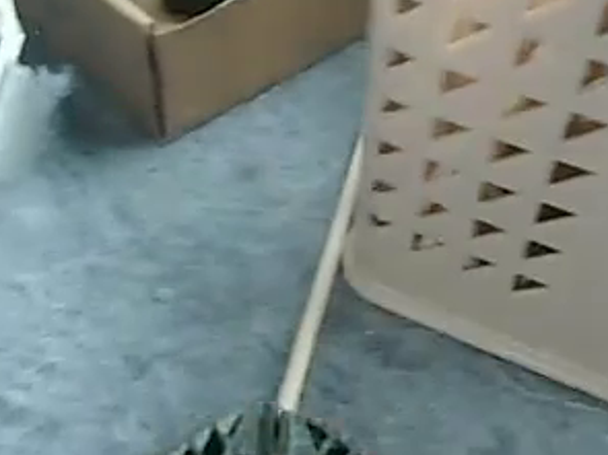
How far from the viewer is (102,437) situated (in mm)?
261

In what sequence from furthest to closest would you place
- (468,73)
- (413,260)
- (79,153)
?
(79,153)
(413,260)
(468,73)

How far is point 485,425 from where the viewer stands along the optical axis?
270 mm

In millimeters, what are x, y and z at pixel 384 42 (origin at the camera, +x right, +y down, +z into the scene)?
(19, -45, 224)

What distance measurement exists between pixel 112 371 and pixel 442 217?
4.21 inches

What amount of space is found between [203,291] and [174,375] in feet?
0.105

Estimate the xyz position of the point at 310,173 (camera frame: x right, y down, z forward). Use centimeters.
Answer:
(0.2, -1.9, 33.2)

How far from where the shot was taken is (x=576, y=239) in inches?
9.43

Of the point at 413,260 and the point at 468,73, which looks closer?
the point at 468,73

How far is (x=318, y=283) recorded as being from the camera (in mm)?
299

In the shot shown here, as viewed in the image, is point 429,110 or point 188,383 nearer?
point 429,110

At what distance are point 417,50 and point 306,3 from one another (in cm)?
12.8

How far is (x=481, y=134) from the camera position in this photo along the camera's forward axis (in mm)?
228

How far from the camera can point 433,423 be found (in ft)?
0.885

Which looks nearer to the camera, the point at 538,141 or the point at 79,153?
the point at 538,141

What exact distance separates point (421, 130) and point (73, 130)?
0.496 feet

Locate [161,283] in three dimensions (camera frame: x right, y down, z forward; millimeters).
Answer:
(-45, 18, 297)

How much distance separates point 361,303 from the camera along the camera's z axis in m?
0.296

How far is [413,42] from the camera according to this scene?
21.9 cm

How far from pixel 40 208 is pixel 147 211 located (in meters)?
0.035

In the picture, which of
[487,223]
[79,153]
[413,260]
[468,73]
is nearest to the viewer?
[468,73]

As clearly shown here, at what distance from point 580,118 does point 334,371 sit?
0.109 m

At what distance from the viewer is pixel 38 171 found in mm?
324
